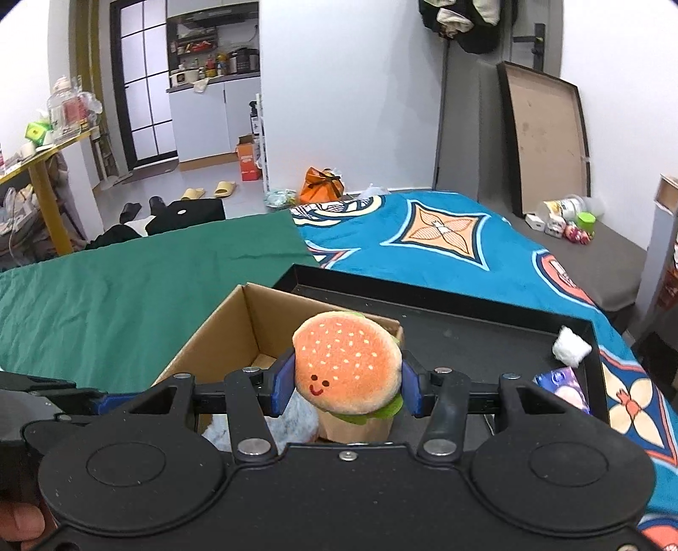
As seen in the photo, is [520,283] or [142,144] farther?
[142,144]

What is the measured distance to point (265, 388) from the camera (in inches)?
3.65

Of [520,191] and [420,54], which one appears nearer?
[520,191]

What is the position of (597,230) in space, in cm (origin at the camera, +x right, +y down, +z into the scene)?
(68.4, -13.3, 66.4)

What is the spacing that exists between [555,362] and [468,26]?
121.6 cm

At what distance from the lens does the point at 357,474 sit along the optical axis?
50 mm

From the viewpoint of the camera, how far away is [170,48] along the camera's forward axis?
6.470 ft

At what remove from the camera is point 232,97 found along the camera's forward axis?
6.934 ft

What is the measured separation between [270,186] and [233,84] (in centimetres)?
121.0

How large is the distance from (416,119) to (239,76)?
157.1cm

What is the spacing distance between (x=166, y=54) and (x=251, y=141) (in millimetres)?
1572

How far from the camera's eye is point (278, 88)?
131.6 cm

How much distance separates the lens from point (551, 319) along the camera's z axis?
328mm

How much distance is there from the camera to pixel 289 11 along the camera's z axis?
1.050 metres

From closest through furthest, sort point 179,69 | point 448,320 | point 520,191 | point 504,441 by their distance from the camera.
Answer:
point 504,441, point 448,320, point 520,191, point 179,69

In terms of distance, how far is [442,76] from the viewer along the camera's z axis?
1348 mm

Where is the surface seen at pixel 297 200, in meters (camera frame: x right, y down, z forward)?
(-0.240, -0.366, 1.441)

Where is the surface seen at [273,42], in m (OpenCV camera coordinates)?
(-0.354, -1.111, 1.151)

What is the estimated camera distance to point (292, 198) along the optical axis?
1.425 metres

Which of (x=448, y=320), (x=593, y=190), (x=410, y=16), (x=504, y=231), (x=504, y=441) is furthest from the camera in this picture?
(x=410, y=16)

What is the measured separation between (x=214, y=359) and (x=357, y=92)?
58.99 inches

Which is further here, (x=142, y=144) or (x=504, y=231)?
(x=142, y=144)

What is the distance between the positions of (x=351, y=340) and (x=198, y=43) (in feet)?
10.397
